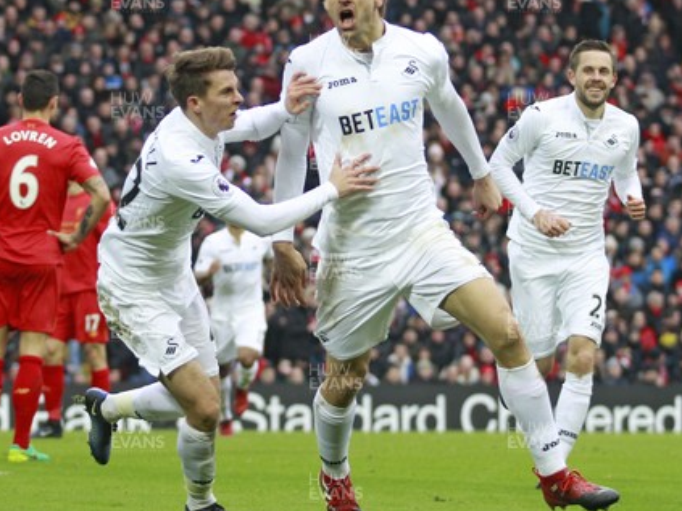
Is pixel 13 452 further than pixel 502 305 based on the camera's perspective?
Yes

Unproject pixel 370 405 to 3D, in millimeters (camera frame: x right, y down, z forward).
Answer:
(353, 1823, 22994)

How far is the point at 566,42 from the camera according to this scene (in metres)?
31.2

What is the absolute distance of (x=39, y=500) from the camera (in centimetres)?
1132

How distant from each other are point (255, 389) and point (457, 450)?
5397 millimetres

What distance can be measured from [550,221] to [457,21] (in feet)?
62.0

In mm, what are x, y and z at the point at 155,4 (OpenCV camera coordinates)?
(-2810, -3811, 28588)

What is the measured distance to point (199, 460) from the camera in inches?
388

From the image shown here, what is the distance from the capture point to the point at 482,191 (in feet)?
33.8

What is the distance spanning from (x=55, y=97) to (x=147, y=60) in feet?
43.1

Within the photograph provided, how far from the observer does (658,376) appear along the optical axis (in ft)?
83.5

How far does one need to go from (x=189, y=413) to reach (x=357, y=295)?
3.54ft

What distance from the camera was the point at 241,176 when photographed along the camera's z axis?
970 inches

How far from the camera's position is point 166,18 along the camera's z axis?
93.9ft

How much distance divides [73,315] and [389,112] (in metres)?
8.83

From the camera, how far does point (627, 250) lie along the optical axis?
26970 mm

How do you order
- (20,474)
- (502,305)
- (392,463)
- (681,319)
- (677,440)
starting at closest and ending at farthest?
(502,305) < (20,474) < (392,463) < (677,440) < (681,319)

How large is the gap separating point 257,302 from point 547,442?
11103mm

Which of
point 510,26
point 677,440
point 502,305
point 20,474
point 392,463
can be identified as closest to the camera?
point 502,305

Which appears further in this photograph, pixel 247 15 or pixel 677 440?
pixel 247 15

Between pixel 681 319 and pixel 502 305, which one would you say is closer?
pixel 502 305

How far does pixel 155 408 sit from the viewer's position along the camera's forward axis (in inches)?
404

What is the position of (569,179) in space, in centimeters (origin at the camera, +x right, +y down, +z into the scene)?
(162, -54, 1339)
